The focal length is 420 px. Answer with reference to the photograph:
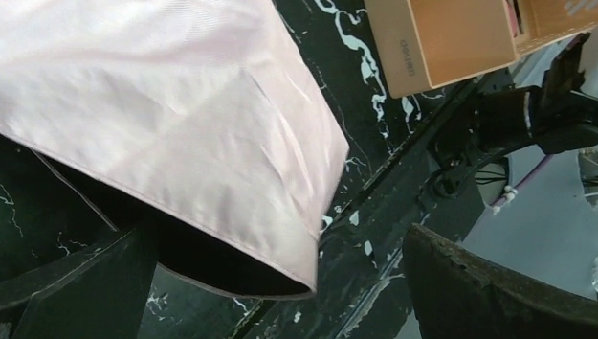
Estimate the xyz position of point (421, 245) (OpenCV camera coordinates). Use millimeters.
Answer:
(39, 24, 131)

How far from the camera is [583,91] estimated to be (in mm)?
357

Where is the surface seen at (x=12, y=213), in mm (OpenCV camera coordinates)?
(-142, 21, 197)

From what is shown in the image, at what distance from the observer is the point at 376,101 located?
37.7 centimetres

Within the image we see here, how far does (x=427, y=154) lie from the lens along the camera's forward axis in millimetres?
425

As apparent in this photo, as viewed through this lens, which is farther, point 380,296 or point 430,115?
point 430,115

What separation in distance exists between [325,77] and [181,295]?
20.0 cm

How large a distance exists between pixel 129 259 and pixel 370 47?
12.25 inches

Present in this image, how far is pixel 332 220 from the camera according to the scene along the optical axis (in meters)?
0.330

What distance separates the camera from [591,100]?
0.359 metres

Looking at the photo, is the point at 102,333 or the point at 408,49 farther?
the point at 408,49

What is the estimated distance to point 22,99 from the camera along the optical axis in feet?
0.454

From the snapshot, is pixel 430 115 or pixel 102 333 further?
pixel 430 115

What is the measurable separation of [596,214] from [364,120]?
600 millimetres

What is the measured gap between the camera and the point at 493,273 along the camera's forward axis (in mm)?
98

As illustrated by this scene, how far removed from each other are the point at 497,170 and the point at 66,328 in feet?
1.678

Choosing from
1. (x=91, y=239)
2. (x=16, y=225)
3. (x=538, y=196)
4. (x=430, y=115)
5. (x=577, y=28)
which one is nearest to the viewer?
(x=16, y=225)

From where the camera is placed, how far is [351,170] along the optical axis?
35.0 cm

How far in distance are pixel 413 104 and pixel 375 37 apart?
0.254ft

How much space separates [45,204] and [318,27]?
0.775ft

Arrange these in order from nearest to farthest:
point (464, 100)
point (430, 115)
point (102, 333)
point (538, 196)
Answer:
1. point (102, 333)
2. point (430, 115)
3. point (464, 100)
4. point (538, 196)

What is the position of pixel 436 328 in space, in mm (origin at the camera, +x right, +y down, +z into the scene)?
(39, 45, 117)

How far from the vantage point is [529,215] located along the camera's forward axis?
0.562m
